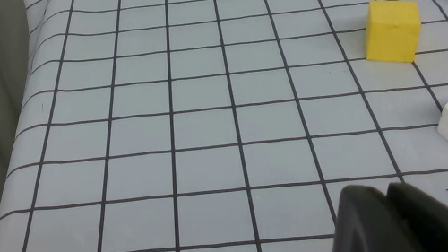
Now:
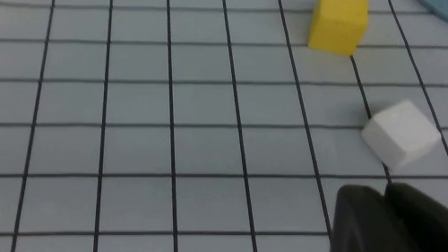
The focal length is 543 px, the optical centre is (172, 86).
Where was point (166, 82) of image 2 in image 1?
[229, 106]
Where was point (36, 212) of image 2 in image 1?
[117, 233]
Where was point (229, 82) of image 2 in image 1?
[292, 100]
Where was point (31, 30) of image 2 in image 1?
[98, 78]
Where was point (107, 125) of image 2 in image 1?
[177, 149]
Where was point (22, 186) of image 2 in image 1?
[102, 211]
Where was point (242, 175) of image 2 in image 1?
[319, 181]
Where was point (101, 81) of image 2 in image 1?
[167, 113]
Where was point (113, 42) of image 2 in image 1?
[174, 79]
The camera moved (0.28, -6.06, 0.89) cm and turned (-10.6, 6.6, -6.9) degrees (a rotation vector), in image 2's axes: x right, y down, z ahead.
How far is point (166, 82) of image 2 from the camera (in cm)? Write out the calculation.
Same point in image 1: (229, 106)
Lens distortion: small
Corrected for the turn = (229, 106) rotated by (10.6, -6.6, 6.9) degrees = (170, 8)
Shift in y = 8 - 82 = -74 px
Pixels from centre = 8 - 86 = -78 px
Depth = (focal length * move down - pixels from centre * move ahead) / shift = (543 * (-6.06) - (-78) * 0.89) / (-74) = (-3290.58 - (-69.42)) / (-74) = -3221.16 / (-74) = 43.5 cm
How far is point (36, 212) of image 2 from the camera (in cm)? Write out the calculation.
Same point in image 1: (117, 233)
Lens distortion: small
Corrected for the turn = (117, 233) rotated by (10.6, -6.6, 6.9) degrees = (44, 120)
Shift in y = 120 - 212 = -92 px
Pixels from centre = 120 - 86 = 34 px
Depth = (focal length * move down - pixels from centre * move ahead) / shift = (543 * (-6.06) - 34 * 0.89) / (-92) = (-3290.58 - 30.26) / (-92) = -3320.84 / (-92) = 36.1 cm
